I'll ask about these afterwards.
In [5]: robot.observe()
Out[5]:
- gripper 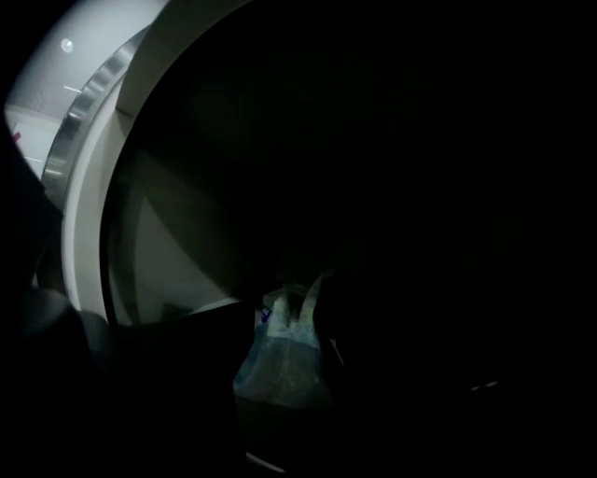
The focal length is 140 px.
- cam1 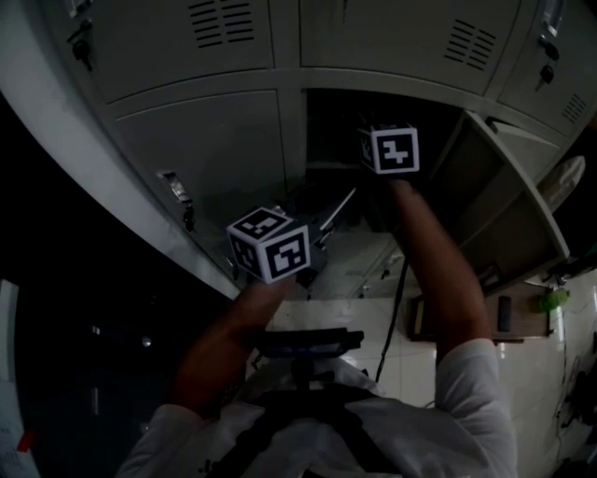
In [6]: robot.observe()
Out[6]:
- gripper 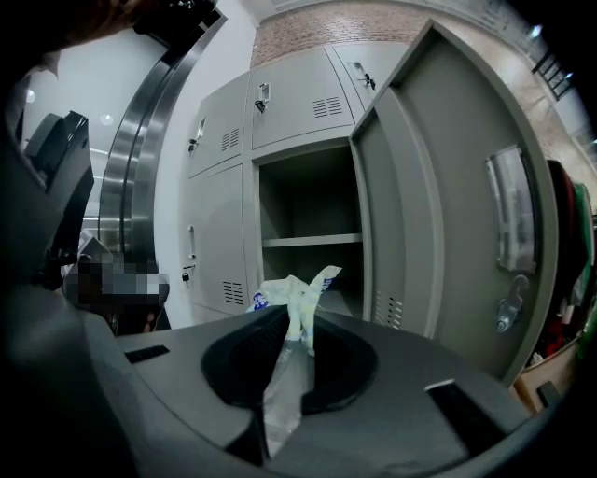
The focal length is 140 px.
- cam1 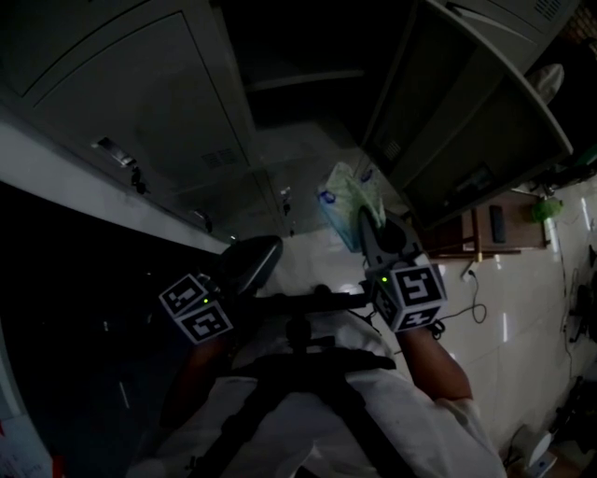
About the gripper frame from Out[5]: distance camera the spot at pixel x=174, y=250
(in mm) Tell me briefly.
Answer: Maybe 139 mm.
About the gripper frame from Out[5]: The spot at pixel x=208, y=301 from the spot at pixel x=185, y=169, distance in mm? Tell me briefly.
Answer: Around 196 mm.
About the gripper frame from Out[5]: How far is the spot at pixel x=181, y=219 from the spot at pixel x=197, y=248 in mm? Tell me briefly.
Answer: Close to 45 mm.
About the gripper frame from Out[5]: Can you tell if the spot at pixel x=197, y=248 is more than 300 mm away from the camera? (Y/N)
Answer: N.
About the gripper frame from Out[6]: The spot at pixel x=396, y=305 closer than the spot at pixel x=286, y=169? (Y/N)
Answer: Y.
